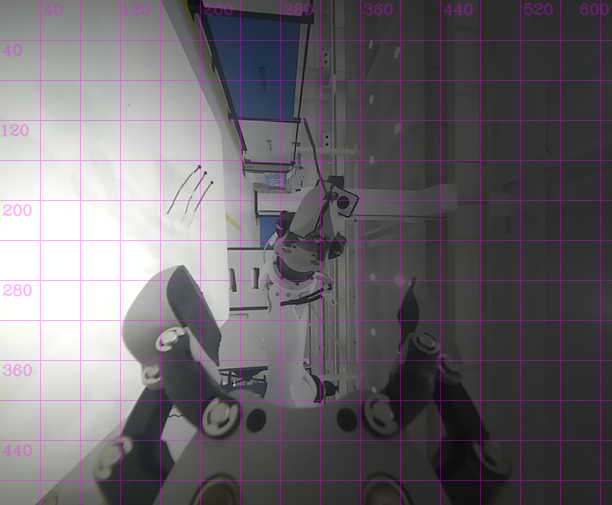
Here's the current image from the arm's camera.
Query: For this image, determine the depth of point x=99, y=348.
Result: about 0.7 ft
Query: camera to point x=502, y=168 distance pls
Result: about 8.2 ft
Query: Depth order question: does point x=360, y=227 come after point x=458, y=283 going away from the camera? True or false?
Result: true
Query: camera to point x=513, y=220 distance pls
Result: about 7.9 ft
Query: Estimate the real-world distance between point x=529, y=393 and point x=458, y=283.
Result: about 4.4 ft
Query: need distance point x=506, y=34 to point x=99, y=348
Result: about 14.1 ft
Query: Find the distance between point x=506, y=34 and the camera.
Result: about 7.5 ft
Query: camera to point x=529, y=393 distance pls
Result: about 7.2 ft
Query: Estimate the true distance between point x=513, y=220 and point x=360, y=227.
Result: about 10.1 ft
